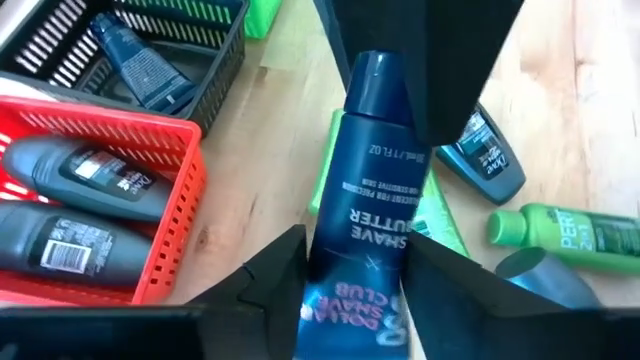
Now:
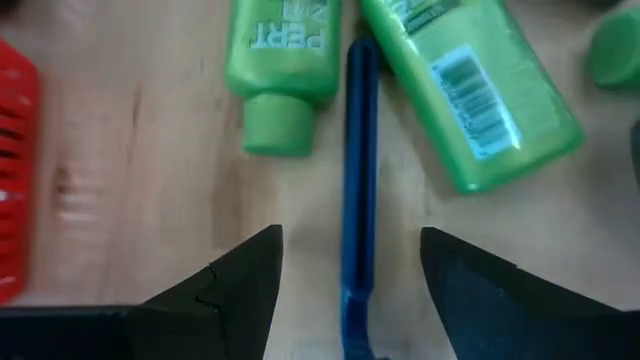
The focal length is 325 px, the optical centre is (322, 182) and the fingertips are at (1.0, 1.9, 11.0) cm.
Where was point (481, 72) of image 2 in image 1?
[428, 228]
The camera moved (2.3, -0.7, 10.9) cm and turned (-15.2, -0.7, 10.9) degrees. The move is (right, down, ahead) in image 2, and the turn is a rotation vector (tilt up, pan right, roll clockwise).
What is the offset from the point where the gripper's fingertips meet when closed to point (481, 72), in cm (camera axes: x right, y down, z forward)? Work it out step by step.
Match in image 1: (428, 228)
Lens distortion: small
Without the rotation = (428, 228) rotated by (15.2, 0.7, -10.9) degrees = (432, 120)
Parallax in x = 432 - 481 = -49 px
Pixels from centre = 432 - 322 = 110 px
Depth = (focal length * move right - pixels from centre * move ahead) / parallax = (325 * 2.3 - 110 * 10.9) / (-49) = (747.5 - 1199) / (-49) = -451.5 / (-49) = 9.2 cm
Right of the camera = (x - centre x) * depth / focal length = (481 - 322) * 9.2 / 325 = 4.5 cm
Down from the camera = (y - centre y) * depth / focal length = (72 - 182) * 9.2 / 325 = -3.1 cm
Offset = (right, down, depth) - fingertips = (4.5, -3.1, 9.2) - (1.0, 1.9, 11.0) = (3.5, -5.0, -1.8) cm
Is that point where the fingertips would close? no
